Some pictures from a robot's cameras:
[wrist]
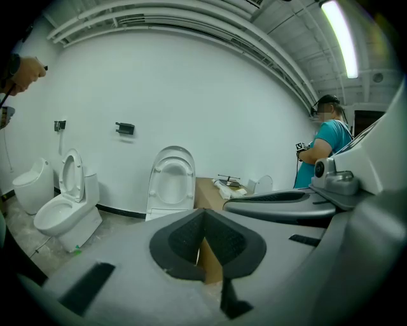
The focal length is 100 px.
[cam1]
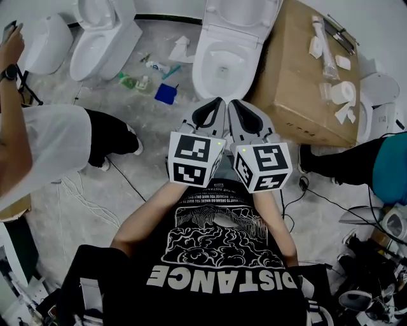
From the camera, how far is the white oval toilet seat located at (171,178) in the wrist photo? about 0.777m
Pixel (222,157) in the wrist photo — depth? about 1.147m
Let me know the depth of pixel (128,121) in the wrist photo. about 0.817m
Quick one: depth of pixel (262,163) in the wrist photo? about 1.341m
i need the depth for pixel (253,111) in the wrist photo about 1.160m
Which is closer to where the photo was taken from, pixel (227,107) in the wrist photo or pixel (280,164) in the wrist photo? pixel (227,107) in the wrist photo
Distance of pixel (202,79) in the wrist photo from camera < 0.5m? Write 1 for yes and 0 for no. 0
